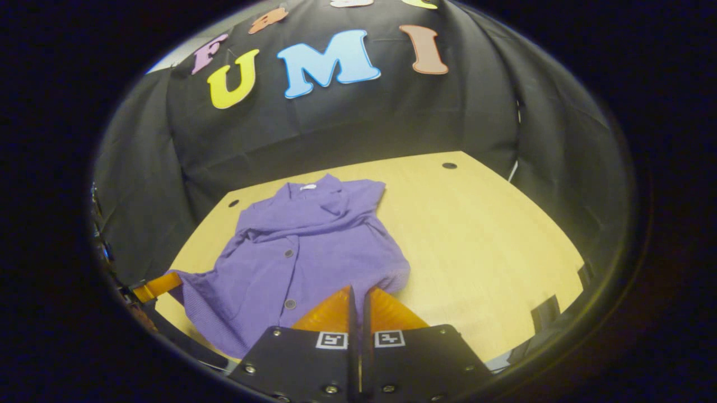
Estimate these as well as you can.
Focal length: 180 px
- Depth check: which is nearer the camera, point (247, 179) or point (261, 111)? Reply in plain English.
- Point (261, 111) sits closer.
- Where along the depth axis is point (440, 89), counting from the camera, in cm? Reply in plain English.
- It's 48.9 cm away.
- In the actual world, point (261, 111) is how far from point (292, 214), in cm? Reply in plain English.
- approx 51.8 cm
